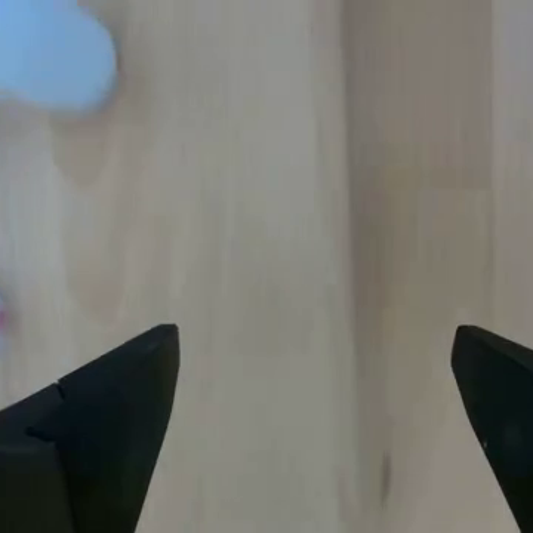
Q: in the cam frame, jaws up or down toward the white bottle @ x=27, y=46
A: up
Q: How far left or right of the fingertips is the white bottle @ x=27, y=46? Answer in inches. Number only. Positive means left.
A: 2.9
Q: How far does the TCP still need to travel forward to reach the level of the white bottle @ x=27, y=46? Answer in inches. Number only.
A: 1.5
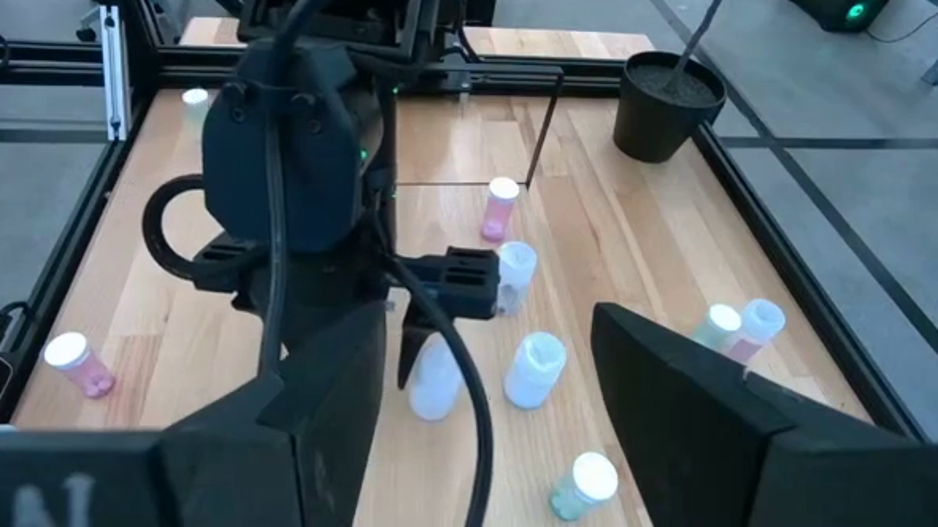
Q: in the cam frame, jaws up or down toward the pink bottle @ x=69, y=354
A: down
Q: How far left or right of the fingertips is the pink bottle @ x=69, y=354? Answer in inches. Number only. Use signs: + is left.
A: 10.6
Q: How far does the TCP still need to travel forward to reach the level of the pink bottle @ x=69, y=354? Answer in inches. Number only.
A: 8.4
